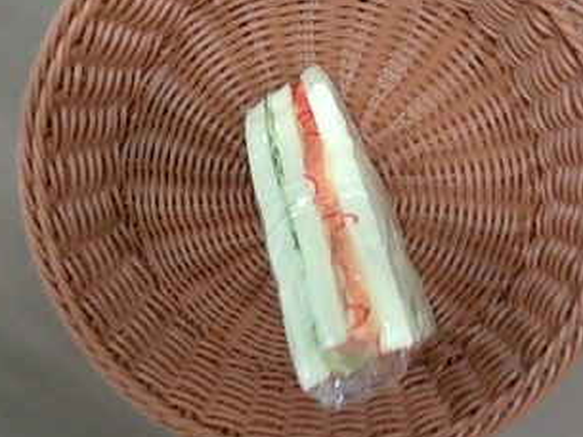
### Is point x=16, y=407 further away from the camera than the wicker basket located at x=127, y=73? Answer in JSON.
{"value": true}

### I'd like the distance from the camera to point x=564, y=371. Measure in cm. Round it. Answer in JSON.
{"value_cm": 35}

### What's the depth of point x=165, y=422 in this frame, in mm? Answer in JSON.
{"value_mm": 391}

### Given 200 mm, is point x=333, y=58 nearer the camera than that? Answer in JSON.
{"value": false}

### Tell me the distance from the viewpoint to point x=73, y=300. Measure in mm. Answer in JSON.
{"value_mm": 383}

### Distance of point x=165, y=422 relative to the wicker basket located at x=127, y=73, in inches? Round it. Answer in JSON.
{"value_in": 7}

